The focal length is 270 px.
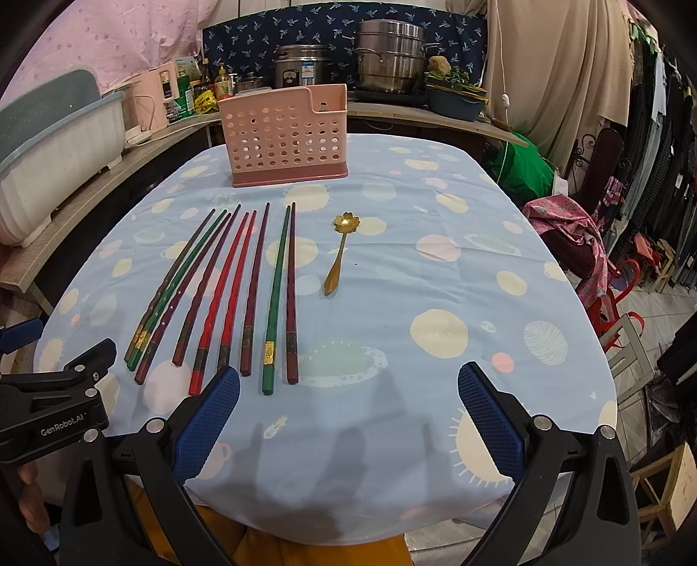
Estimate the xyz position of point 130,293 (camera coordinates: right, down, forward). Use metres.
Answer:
(-0.243, 0.001, 0.227)

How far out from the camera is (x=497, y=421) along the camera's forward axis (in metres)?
0.076

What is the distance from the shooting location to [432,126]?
0.787 meters

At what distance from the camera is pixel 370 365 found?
0.186m

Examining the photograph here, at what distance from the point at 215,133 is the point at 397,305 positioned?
0.975 m

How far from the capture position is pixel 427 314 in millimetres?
216

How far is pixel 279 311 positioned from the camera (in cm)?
21.7

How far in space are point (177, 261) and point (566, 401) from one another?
16.00 inches

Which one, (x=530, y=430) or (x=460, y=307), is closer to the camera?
(x=530, y=430)

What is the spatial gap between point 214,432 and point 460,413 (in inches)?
5.89

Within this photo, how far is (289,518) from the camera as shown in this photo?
11.3 cm

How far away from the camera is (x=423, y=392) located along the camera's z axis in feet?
0.561

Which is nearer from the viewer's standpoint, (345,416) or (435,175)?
(345,416)

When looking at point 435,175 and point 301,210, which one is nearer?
point 301,210

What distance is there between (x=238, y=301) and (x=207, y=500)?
0.166m

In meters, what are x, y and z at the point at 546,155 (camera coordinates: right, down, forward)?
(1.071, -0.749, 1.036)

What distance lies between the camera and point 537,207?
2.745 ft
